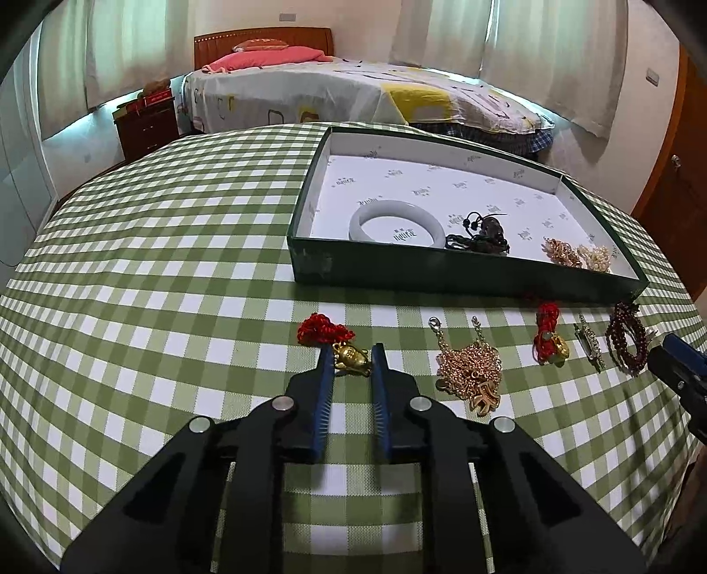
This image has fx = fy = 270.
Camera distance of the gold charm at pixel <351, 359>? Looks like 12.6 cm.
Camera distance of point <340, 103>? Looks like 49.2 cm.
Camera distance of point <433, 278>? Looks like 15.1 cm.
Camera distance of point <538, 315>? Looks like 15.2 cm.
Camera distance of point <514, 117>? Looks like 85.4 cm.
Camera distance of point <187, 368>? Looks like 11.7 cm.
